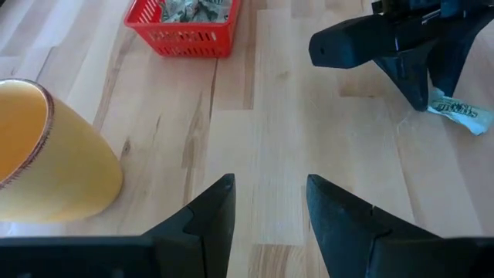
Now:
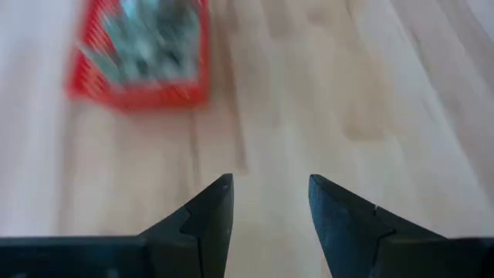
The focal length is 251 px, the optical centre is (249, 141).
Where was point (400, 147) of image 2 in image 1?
[386, 108]
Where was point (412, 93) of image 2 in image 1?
hidden
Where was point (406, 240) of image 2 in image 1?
on the gripper
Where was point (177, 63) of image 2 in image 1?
[212, 20]
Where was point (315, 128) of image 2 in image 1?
[315, 85]
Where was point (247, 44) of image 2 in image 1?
[271, 18]
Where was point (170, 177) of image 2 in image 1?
[188, 106]
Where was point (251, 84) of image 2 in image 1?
[268, 47]
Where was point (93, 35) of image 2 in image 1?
out of view
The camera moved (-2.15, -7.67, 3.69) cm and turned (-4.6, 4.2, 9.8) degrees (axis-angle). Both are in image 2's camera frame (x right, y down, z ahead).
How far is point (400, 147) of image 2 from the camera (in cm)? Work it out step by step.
Match in image 1: (386, 108)
Lens distortion: small
Without the rotation = (386, 108) rotated by (4.6, -4.2, -9.8) degrees = (356, 68)
Parallax in y = 68 − 147 = -79 px
Pixels from centre = 68 − 141 = -73 px
Depth = (focal length × move down − pixels from centre × move ahead) / parallax = (251 × (-7.67) − (-73) × 3.69) / (-79) = (-1925.17 − (-269.37)) / (-79) = -1655.8 / (-79) = 21.0 cm
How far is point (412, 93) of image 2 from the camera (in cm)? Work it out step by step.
Match in image 1: hidden, so can't triangulate
Depth ≈ 22.3 cm
